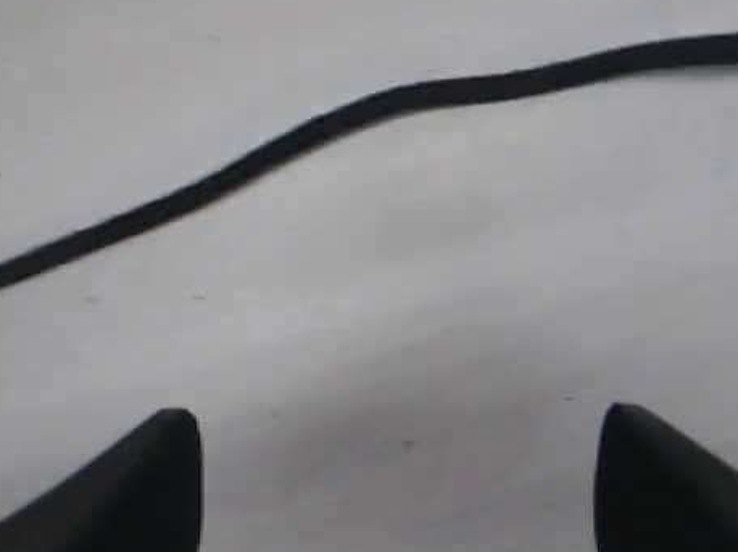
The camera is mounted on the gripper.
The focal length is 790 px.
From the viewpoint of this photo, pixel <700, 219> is twenty centimetres away.
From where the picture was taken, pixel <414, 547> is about twenty-one centimetres away.
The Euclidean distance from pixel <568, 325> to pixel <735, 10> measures nine centimetres.
